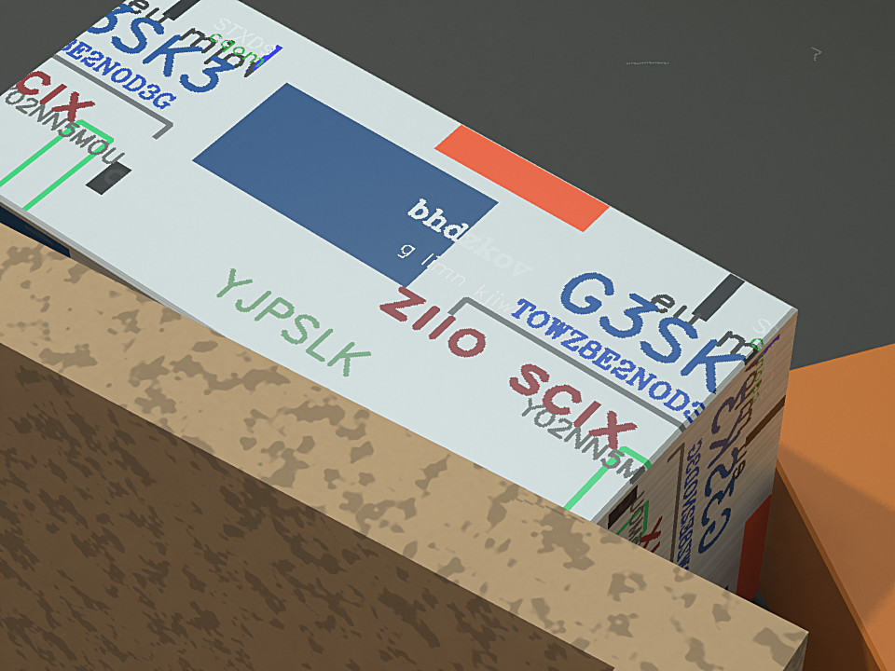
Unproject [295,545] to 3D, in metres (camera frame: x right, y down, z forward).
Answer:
(-0.015, 0.021, 0.242)

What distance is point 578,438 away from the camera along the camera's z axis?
1.347 ft

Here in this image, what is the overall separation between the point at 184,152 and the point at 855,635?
151 mm

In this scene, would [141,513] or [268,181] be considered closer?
[141,513]

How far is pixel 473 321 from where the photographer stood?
0.43 meters

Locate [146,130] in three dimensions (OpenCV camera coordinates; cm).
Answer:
(-5.6, -3.8, 46.0)

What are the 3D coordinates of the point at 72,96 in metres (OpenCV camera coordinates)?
(-0.071, -0.045, 0.466)

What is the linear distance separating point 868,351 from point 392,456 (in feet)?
0.85

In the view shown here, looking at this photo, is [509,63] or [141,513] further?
[509,63]

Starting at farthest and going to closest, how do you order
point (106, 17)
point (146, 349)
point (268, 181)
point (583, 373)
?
point (106, 17) → point (268, 181) → point (583, 373) → point (146, 349)

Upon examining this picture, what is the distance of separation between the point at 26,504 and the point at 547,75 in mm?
342

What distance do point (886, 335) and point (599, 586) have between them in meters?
0.32

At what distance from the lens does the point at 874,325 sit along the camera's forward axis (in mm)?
542

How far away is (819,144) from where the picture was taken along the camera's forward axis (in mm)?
579

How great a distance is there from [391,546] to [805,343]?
0.32m

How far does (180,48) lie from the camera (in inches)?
18.67

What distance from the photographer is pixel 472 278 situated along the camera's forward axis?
43.4 cm

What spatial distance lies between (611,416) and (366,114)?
3.33 inches

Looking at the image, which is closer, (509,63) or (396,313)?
(396,313)

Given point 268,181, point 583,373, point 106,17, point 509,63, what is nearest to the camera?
point 583,373

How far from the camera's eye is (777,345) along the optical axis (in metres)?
0.43

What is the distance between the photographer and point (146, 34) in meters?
0.48

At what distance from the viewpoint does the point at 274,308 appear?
1.412ft
